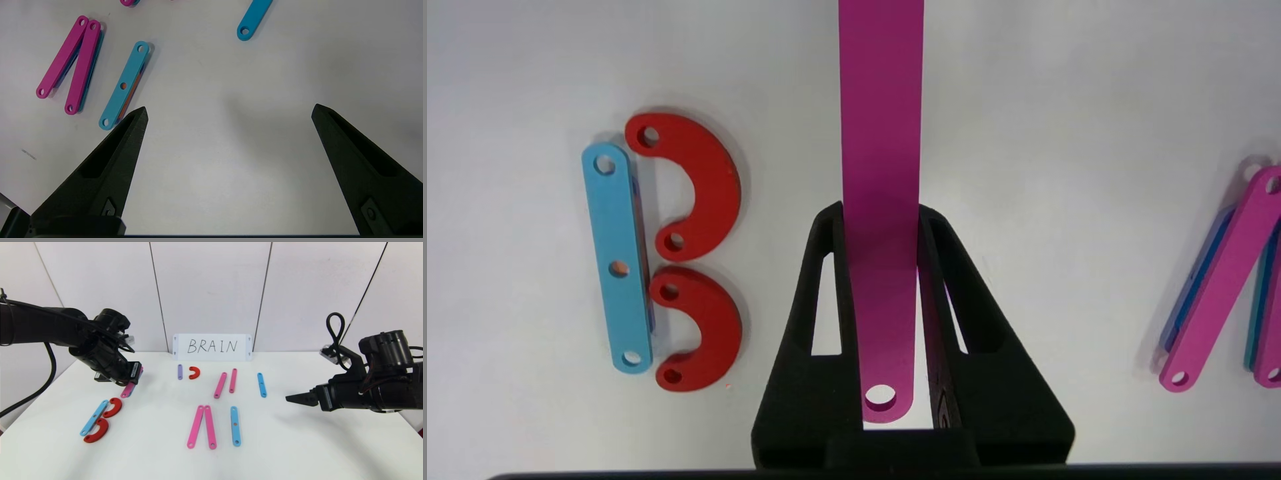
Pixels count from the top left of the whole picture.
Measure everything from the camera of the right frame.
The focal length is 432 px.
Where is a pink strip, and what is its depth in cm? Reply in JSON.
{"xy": [880, 133], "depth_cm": 10.8}
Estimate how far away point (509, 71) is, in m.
0.19
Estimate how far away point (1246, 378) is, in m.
0.26
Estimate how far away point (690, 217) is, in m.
0.20
